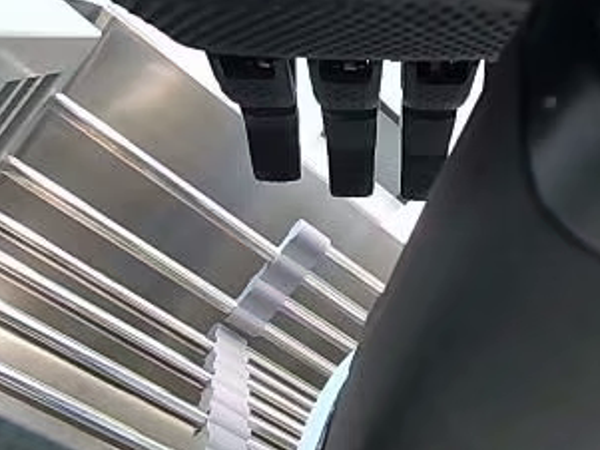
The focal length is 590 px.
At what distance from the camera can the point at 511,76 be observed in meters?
0.046

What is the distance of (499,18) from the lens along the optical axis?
70mm

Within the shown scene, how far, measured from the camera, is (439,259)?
0.051 metres

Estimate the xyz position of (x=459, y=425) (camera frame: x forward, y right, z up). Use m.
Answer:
(0.053, 0.015, -0.018)

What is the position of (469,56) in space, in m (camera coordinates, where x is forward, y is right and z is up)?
(0.083, 0.024, 0.025)

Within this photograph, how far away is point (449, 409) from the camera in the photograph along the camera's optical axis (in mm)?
53

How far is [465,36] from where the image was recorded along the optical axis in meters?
0.075

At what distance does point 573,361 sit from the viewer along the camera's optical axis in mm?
46

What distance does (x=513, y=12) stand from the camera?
0.068 meters

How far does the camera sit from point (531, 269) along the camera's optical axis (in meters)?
0.044

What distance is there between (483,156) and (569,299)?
1.3 cm

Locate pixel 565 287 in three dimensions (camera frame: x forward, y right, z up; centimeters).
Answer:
(4.3, 2.0, -0.5)

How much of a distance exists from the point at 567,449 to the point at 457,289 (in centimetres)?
1.8

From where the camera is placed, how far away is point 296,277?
0.996ft

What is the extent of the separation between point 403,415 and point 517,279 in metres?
0.020
